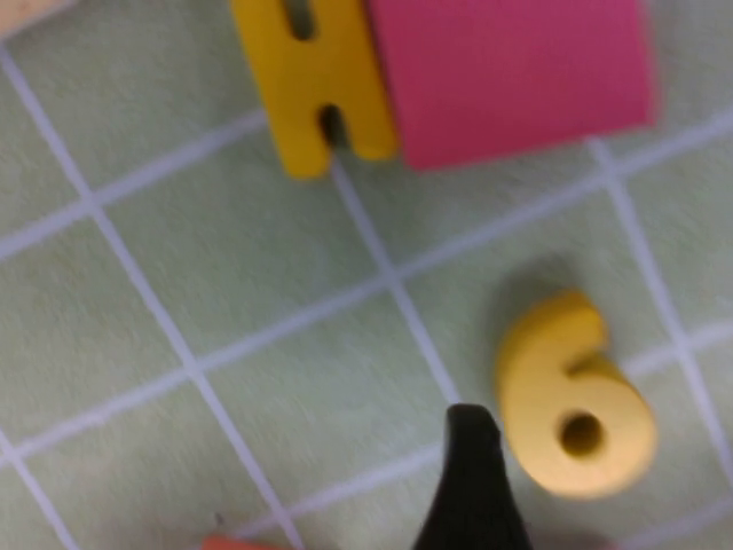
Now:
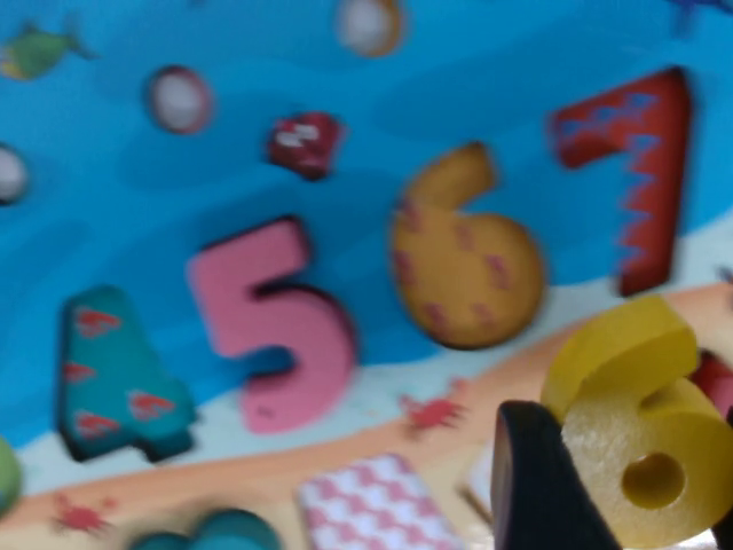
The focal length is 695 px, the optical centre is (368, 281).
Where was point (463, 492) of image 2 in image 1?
out of view
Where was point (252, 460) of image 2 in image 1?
out of view
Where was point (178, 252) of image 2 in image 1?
out of view
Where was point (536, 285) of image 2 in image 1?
out of view
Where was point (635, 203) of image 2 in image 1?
out of view
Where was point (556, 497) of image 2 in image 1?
on the gripper
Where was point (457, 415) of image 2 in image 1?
out of view
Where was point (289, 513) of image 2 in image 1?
out of view
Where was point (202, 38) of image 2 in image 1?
out of view
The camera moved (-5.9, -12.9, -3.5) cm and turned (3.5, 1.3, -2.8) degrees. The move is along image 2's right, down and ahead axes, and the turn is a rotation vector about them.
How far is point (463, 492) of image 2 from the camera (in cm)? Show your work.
In image 1: out of view, so can't triangulate
Depth by eye ≈ 15.4 cm
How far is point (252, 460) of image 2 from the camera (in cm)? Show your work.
In image 1: out of view, so can't triangulate
Depth by eye ≈ 15.2 cm
